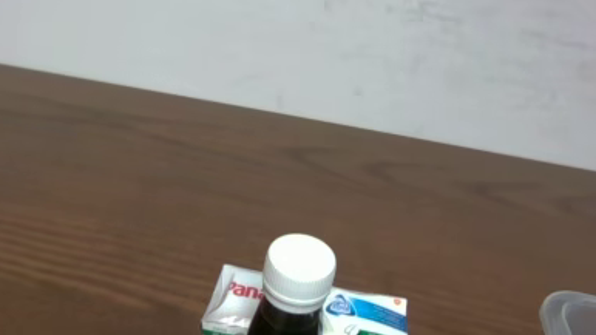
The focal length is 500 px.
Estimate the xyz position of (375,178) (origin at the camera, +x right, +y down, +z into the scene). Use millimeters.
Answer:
(79, 12, 520)

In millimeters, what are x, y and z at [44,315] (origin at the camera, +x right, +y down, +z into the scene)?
(-157, 91, 296)

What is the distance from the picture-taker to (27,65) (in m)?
0.634

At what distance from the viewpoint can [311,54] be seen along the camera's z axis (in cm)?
59.2

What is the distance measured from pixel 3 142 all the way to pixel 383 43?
1.341ft

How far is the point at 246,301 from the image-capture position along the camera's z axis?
0.291 meters

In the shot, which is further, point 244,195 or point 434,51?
point 434,51

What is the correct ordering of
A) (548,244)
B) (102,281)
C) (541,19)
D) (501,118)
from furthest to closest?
(501,118)
(541,19)
(548,244)
(102,281)

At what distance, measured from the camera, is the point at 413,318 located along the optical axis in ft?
1.134

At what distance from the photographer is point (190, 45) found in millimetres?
602

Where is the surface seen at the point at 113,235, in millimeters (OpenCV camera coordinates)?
(-141, 52, 374)

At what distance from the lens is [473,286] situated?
38.8cm

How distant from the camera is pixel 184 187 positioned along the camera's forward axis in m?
0.449

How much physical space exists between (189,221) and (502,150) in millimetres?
405

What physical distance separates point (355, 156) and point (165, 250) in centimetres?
26.0

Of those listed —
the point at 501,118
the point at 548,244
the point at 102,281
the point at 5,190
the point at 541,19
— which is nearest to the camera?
the point at 102,281

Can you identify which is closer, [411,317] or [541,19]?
[411,317]

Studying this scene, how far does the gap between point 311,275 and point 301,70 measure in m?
0.429

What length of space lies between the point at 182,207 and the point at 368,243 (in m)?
0.159

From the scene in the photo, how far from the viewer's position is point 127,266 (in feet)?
1.138

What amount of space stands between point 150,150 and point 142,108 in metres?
0.106

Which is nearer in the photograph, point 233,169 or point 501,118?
point 233,169

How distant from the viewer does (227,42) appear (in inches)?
23.43
